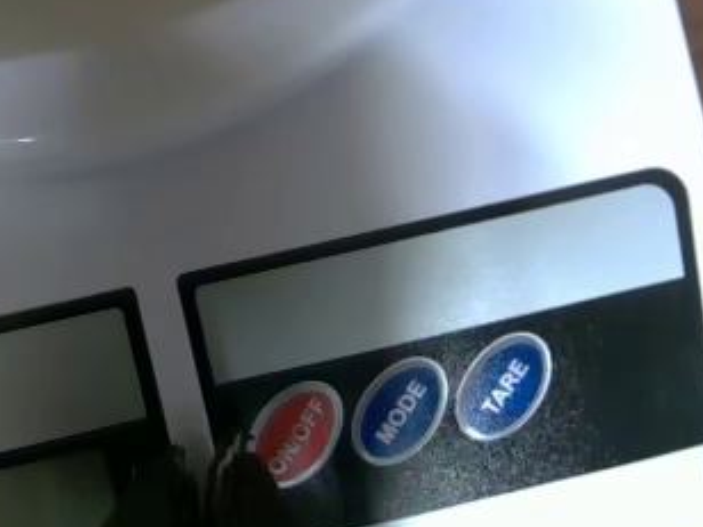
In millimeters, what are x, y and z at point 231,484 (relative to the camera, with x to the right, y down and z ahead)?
(-14, 25, 84)

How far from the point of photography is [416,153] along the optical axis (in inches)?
3.95

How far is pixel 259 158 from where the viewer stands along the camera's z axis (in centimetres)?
9.5

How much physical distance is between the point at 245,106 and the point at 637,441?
0.232 feet

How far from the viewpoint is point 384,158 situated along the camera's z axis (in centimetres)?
9.9

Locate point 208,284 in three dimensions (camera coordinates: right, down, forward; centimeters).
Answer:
(-1.8, 0.3, 9.4)

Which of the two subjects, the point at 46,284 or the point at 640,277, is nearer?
the point at 46,284

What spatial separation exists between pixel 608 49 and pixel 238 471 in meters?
0.073

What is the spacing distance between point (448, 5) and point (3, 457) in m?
0.083

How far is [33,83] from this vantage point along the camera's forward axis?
88 millimetres

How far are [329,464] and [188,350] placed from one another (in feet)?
0.080

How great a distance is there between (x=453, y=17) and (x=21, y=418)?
0.252 ft

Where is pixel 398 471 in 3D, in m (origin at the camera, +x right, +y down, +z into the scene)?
(0.006, 0.028, 0.103)

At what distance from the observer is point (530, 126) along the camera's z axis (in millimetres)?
104

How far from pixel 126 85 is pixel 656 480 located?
0.090 metres

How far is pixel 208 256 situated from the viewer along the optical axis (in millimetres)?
94

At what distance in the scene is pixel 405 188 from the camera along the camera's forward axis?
10.0cm

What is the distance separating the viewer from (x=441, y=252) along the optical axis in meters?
0.101

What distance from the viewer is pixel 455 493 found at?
10.6 cm
